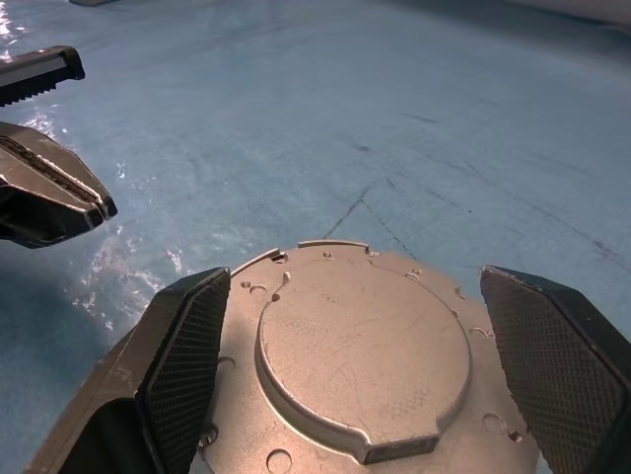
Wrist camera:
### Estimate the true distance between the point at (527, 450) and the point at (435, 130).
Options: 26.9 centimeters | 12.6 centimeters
26.9 centimeters

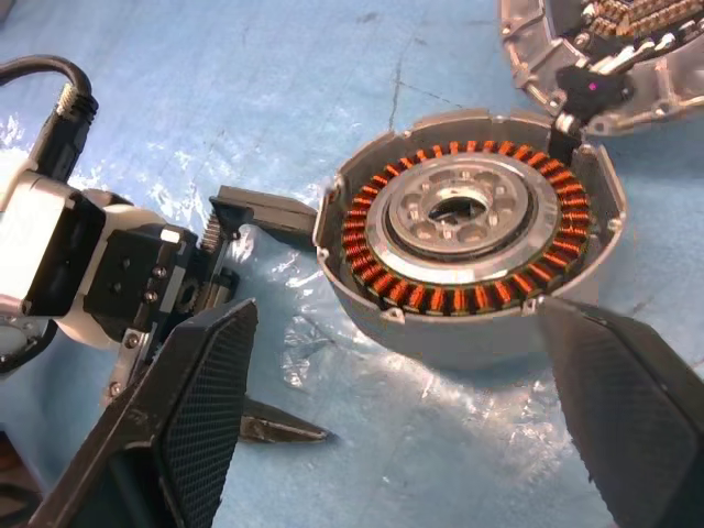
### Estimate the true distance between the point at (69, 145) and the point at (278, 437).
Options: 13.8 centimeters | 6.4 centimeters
13.8 centimeters

